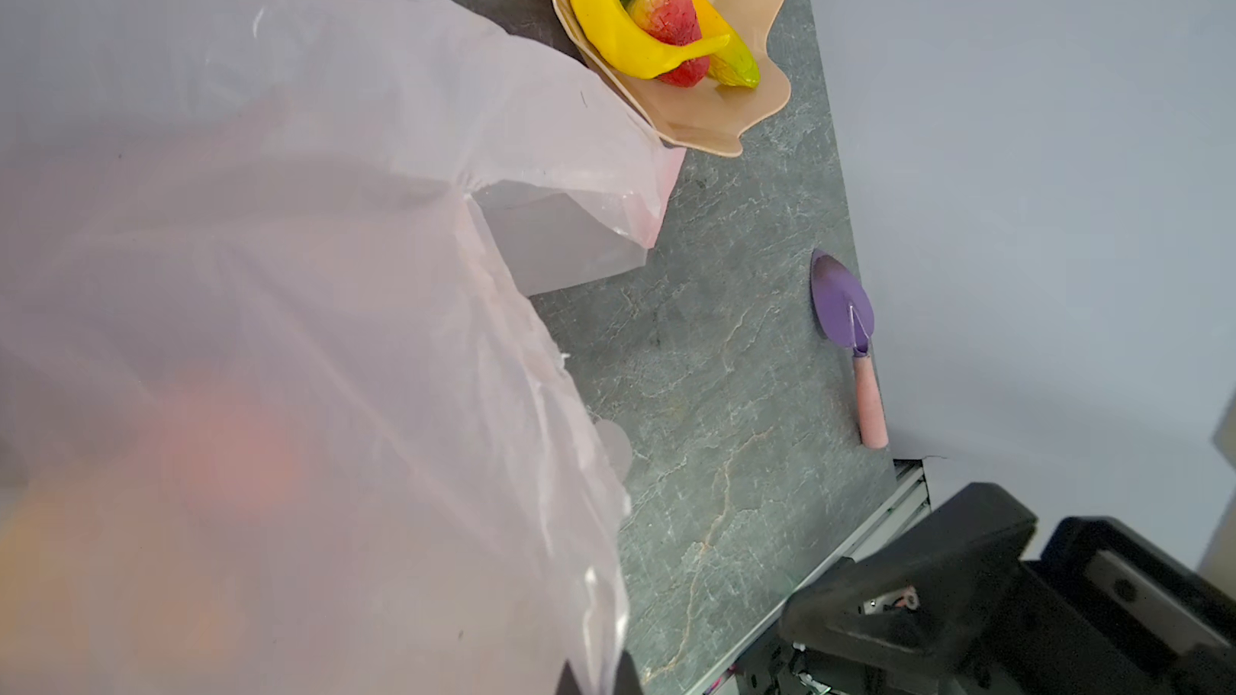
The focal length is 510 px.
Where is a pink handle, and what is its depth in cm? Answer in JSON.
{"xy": [870, 400], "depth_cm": 57.1}
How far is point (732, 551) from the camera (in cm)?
43.4
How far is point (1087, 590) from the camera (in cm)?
14.4
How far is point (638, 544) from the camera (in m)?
0.371
